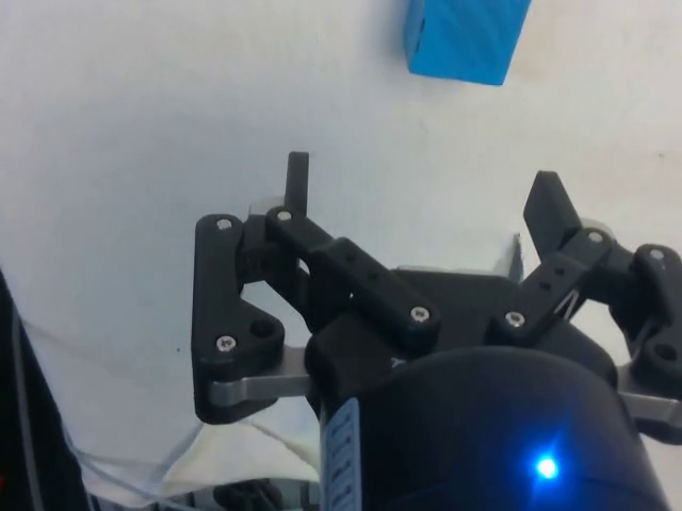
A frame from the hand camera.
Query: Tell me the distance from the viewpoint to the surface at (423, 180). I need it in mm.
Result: 431 millimeters, roughly.
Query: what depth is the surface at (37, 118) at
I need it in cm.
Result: About 41.1 centimeters from the camera.
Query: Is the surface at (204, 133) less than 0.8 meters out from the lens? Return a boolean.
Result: true
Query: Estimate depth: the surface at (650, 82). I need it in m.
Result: About 0.385 meters from the camera.
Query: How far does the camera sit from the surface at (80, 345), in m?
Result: Somewhere near 0.540 meters.
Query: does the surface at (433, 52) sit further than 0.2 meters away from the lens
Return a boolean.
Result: true
